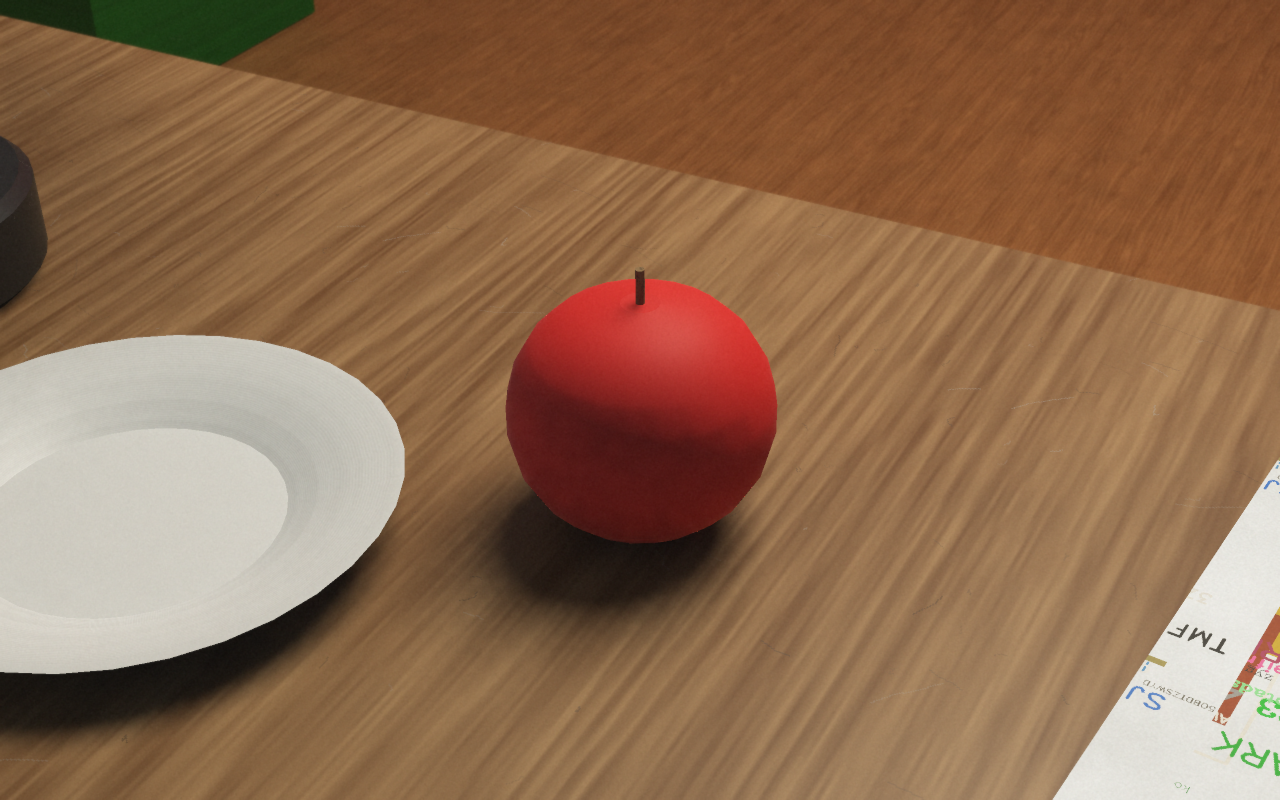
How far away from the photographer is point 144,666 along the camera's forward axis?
463mm

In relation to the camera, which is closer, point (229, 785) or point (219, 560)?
point (229, 785)

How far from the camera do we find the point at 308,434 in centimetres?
53.1

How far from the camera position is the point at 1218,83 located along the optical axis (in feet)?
8.606

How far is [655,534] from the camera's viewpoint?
481 mm

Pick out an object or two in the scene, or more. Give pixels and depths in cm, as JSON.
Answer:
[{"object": "plate", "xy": [178, 495], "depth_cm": 51.7}]

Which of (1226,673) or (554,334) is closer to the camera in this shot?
(1226,673)

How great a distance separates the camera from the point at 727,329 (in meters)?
0.478

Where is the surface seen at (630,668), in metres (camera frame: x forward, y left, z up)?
(0.461, 0.002, -0.069)

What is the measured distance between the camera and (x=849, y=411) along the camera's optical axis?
0.557 m

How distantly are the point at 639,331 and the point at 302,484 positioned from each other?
0.116 m

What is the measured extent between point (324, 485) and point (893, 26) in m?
2.430

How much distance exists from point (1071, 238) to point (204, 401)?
1.831 meters

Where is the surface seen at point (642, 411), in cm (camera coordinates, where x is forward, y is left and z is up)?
(46.0, -0.1, -0.3)

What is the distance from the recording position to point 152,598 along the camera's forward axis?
18.87 inches

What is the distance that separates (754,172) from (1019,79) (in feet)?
1.638

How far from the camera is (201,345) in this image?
56.3cm
